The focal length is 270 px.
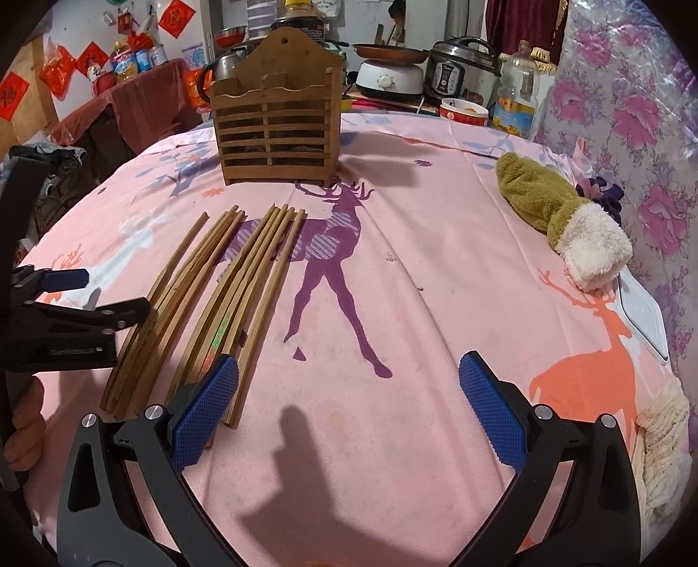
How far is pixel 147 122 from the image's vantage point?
116.7 cm

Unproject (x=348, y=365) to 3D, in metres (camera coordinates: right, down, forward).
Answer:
(-0.001, 0.050, 0.149)

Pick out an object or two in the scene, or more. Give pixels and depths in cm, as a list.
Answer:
- stuffed sock-like toy [562,218]: 20.2 cm
- chopsticks [218,301]: 17.6 cm
- holder [275,122]: 25.1 cm

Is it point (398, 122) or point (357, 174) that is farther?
point (398, 122)

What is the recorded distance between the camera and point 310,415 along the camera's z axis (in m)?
0.13

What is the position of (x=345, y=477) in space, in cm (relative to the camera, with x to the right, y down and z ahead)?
(-0.2, 9.7, 10.5)

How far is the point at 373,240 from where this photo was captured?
220 millimetres

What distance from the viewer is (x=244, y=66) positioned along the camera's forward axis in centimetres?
24.1

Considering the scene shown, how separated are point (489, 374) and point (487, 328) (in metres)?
0.09

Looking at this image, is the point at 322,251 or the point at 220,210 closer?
the point at 322,251

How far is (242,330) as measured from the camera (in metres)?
0.16

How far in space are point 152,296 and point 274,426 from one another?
14.3cm

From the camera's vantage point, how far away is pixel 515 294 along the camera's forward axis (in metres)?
0.18

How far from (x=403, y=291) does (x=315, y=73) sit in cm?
27.1

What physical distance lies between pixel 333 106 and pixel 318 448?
0.29 m

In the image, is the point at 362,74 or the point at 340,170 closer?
the point at 340,170

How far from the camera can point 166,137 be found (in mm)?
1441

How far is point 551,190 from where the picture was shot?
0.22 meters
